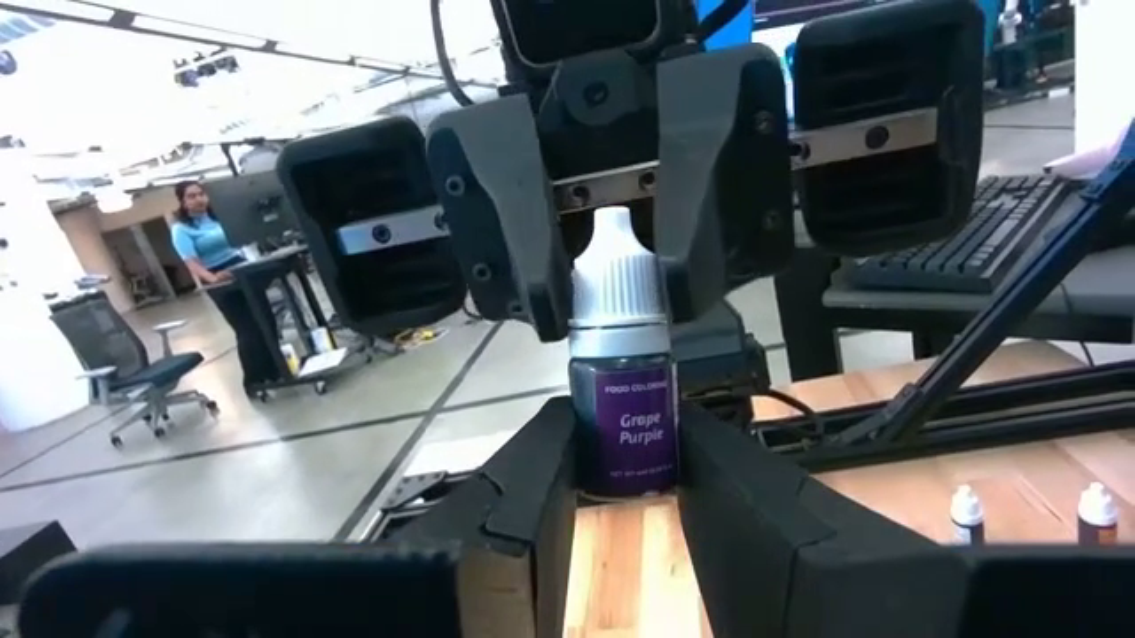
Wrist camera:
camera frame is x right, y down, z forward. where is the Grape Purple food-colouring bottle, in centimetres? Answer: (0.8, 0.7, 9.1)
